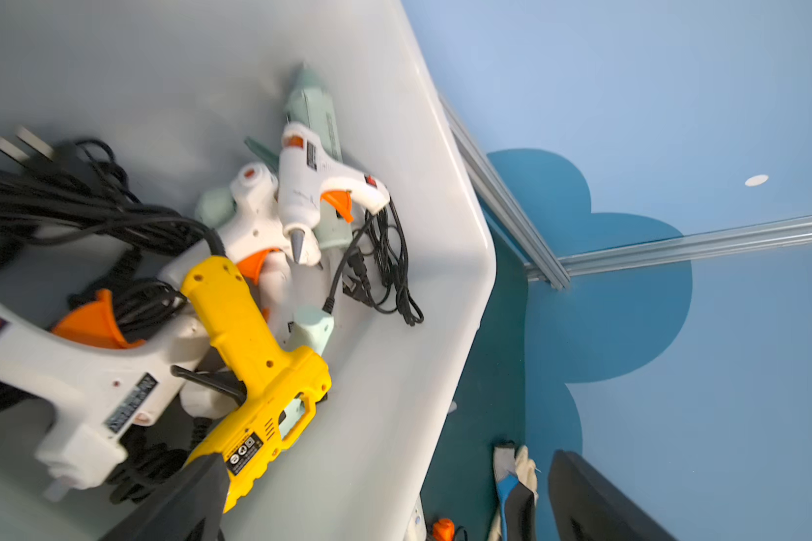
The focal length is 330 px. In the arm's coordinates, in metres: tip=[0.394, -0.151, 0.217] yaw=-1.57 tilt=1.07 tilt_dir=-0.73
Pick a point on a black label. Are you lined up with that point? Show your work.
Black label: at (145, 386)
Going straight down, the gripper lands at: (187, 407)
Error right in the image ≈ -0.024 m
Error up in the image ≈ 0.012 m
Image right, in the arm's axes = (cos(yaw), sin(yaw)) = (cos(-1.57), sin(-1.57)) = (0.001, -1.000)
Image up, in the arm's axes = (-sin(yaw), cos(yaw)) = (1.000, 0.001)
Move = error right × image right + error up × image up = -0.024 × (0.001, -1.000) + 0.012 × (1.000, 0.001) = (0.012, 0.024) m
Goal = tip + move = (0.394, -0.151) + (0.012, 0.024) = (0.406, -0.127) m
Length of the move = √(0.012² + 0.024²) = 0.027 m
Lined up (within 0.02 m)? 0.027 ≥ 0.02, so no
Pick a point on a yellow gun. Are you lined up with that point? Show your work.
Yellow gun: at (279, 376)
Going straight down, the gripper lands at: (187, 407)
Error right in the image ≈ 0.037 m
Error up in the image ≈ 0.015 m
Image right, in the arm's axes = (cos(yaw), sin(yaw)) = (cos(-1.57), sin(-1.57)) = (0.001, -1.000)
Image up, in the arm's axes = (-sin(yaw), cos(yaw)) = (1.000, 0.001)
Move = error right × image right + error up × image up = 0.037 × (0.001, -1.000) + 0.015 × (1.000, 0.001) = (0.015, -0.037) m
Goal = tip + move = (0.394, -0.151) + (0.015, -0.037) = (0.409, -0.188) m
Length of the move = √(0.015² + (-0.037)²) = 0.040 m
Lined up (within 0.02 m)? 0.040 ≥ 0.02, so no
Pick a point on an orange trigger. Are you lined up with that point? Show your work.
Orange trigger: at (338, 198)
Going straight down, the gripper lands at: (187, 407)
Error right in the image ≈ 0.083 m
Error up in the image ≈ 0.143 m
Image right, in the arm's axes = (cos(yaw), sin(yaw)) = (cos(-1.57), sin(-1.57)) = (0.001, -1.000)
Image up, in the arm's axes = (-sin(yaw), cos(yaw)) = (1.000, 0.001)
Move = error right × image right + error up × image up = 0.083 × (0.001, -1.000) + 0.143 × (1.000, 0.001) = (0.143, -0.083) m
Goal = tip + move = (0.394, -0.151) + (0.143, -0.083) = (0.537, -0.234) m
Length of the move = √(0.143² + (-0.083)²) = 0.165 m
Lined up (within 0.02 m)? 0.165 ≥ 0.02, so no
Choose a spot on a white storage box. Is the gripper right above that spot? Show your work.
White storage box: at (148, 50)
Going straight down, the gripper lands at: (187, 407)
Error right in the image ≈ -0.052 m
Error up in the image ≈ 0.172 m
Image right, in the arm's axes = (cos(yaw), sin(yaw)) = (cos(-1.57), sin(-1.57)) = (0.001, -1.000)
Image up, in the arm's axes = (-sin(yaw), cos(yaw)) = (1.000, 0.001)
Move = error right × image right + error up × image up = -0.052 × (0.001, -1.000) + 0.172 × (1.000, 0.001) = (0.172, 0.052) m
Goal = tip + move = (0.394, -0.151) + (0.172, 0.052) = (0.566, -0.099) m
Length of the move = √(0.172² + 0.052²) = 0.180 m
Lined up (within 0.02 m)? 0.180 ≥ 0.02, so no
